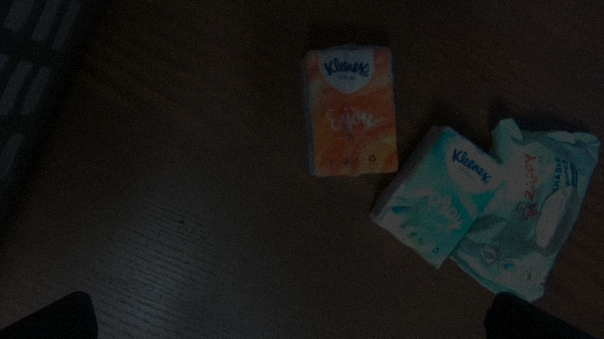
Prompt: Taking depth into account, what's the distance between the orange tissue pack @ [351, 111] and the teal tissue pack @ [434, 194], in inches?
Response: 2.8 inches.

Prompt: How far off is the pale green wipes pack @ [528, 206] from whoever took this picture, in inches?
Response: 9.8 inches.

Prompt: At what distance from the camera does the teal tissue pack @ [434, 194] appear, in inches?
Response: 9.5 inches.

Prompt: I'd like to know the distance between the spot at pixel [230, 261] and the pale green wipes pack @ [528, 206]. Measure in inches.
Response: 7.6 inches.

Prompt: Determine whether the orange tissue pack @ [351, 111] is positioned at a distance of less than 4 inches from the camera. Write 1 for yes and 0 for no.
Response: 0

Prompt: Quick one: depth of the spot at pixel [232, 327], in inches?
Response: 10.4 inches.

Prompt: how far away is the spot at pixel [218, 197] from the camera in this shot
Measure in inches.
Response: 10.1 inches.

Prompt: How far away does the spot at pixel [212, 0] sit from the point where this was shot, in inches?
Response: 9.7 inches.

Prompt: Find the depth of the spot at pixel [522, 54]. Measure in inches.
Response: 10.8 inches.

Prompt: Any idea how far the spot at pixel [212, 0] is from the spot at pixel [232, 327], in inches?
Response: 8.4 inches.

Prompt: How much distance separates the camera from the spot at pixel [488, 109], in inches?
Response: 10.8 inches.

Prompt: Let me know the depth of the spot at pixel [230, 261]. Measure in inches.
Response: 10.3 inches.

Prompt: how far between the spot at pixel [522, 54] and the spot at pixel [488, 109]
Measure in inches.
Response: 1.7 inches.

